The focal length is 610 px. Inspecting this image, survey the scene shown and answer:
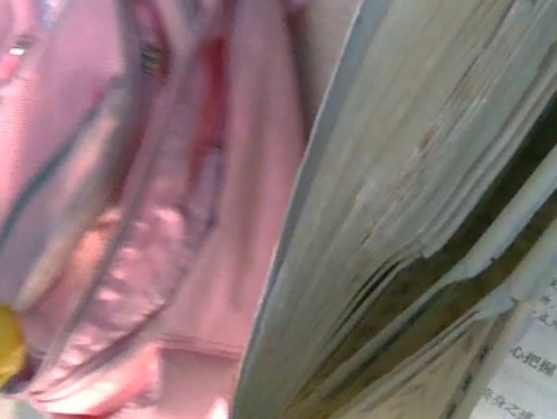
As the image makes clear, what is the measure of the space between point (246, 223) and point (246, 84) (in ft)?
0.199

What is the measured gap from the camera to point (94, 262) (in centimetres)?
29.8

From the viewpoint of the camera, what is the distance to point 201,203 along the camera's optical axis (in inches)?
10.22

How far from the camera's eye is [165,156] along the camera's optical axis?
0.815 ft

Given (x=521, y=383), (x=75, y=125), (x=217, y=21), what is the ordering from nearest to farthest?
1. (x=521, y=383)
2. (x=217, y=21)
3. (x=75, y=125)

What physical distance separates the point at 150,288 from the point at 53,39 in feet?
0.530

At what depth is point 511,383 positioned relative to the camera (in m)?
0.227

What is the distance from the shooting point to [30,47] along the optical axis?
0.408 metres

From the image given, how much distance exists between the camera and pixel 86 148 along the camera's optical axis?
0.295m

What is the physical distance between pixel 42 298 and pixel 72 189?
0.227 feet

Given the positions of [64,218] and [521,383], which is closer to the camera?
[521,383]

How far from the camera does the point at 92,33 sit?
31.4cm

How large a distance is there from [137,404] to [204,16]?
0.180 metres

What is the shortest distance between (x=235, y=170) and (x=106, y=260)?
0.070 metres

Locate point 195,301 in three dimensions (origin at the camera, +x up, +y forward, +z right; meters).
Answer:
(-0.041, 0.270, -0.038)

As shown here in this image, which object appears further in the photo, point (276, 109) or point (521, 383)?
point (276, 109)

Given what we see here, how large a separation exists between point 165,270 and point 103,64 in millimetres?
112

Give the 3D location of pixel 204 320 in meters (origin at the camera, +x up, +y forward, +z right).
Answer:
(-0.051, 0.276, -0.034)

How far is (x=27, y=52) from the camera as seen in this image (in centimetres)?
41.2

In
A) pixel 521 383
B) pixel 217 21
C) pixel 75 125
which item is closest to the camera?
pixel 521 383

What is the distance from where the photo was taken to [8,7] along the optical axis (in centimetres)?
45.5

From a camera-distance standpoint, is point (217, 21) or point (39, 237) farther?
point (39, 237)

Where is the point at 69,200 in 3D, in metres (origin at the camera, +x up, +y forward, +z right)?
(0.005, 0.297, -0.104)
